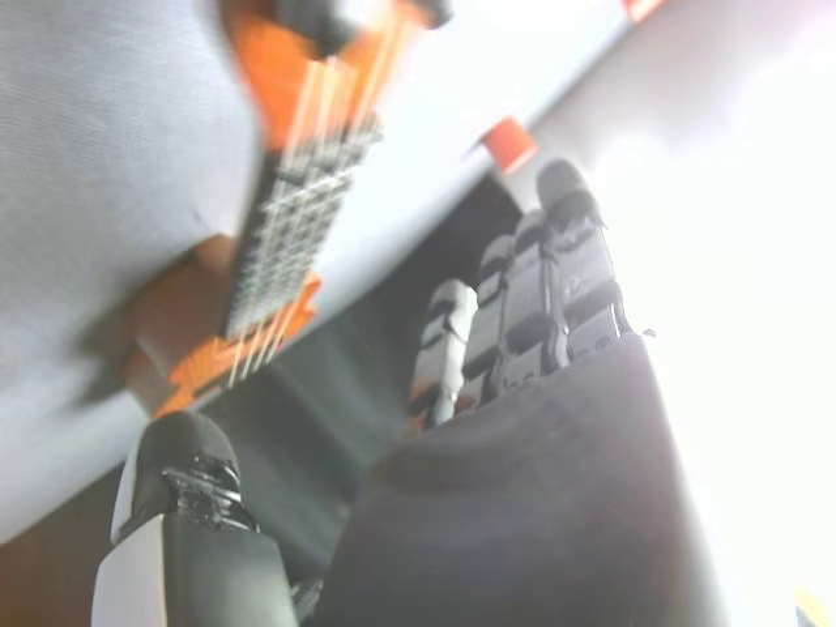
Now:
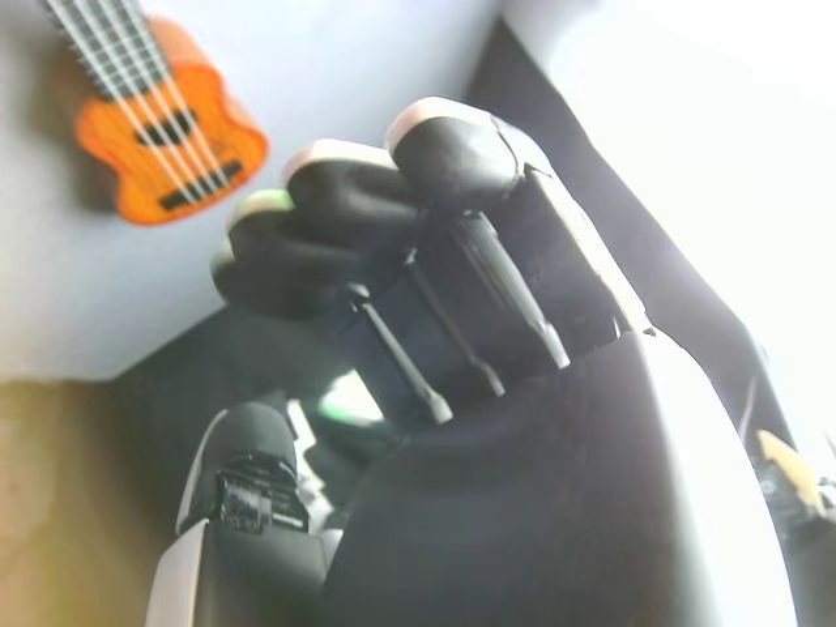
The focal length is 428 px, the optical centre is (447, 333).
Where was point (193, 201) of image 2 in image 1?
[227, 383]
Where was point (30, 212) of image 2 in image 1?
[26, 424]
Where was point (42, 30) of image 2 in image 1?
[152, 263]
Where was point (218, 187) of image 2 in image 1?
[256, 365]
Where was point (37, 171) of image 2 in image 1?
[59, 386]
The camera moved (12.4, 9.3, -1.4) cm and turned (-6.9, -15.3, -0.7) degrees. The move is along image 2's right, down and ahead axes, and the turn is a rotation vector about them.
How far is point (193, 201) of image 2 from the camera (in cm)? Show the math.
In image 1: (227, 383)
Lens distortion: small
With the camera's turn undone = (227, 383) rotated by (6.9, 15.3, 0.7) degrees = (357, 327)
Disparity in x = 357 - 193 = 164 px
Pixels from centre = 357 - 447 = -90 px
Depth = (focal length · move right - pixels from centre · move ahead) / disparity = (428 · 12.4 - (-90) · (-1.4)) / 164 = (5307.2 - 126) / 164 = 5181.2 / 164 = 31.6 cm
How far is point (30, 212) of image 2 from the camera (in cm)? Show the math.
In image 1: (26, 424)
Lens distortion: too large to triangulate
Depth ≈ 27.0 cm
